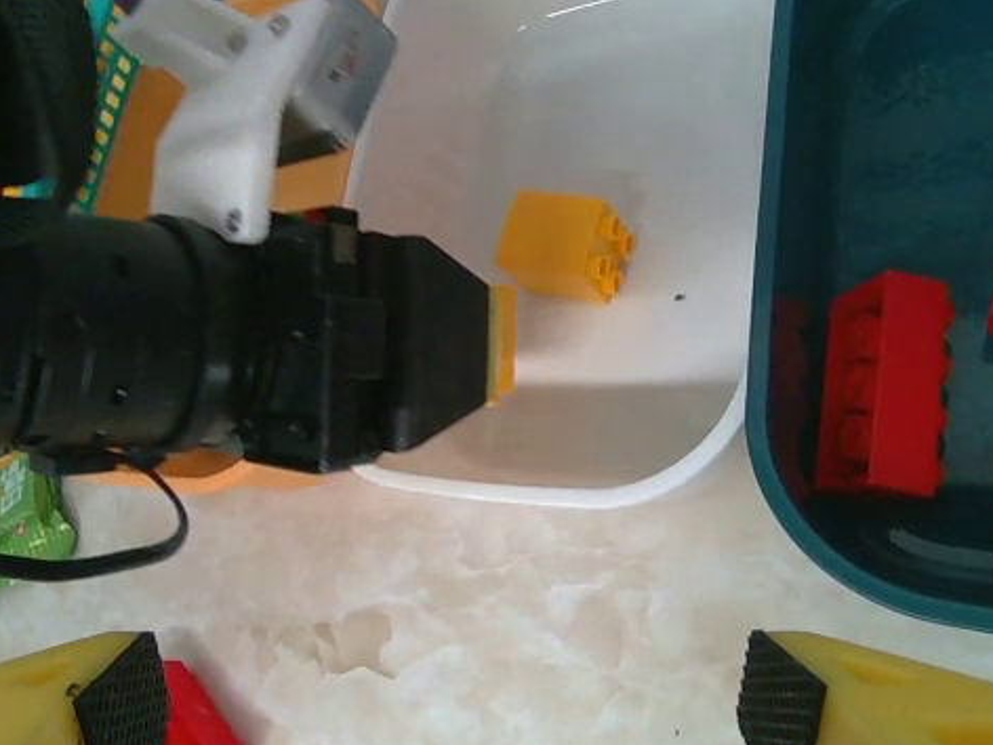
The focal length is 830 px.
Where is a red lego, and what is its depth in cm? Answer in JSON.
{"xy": [886, 367], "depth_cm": 23.8}
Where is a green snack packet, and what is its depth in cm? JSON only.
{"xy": [32, 529], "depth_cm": 45.1}
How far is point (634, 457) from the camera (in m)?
0.302
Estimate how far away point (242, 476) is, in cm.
31.8
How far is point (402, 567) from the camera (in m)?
0.341
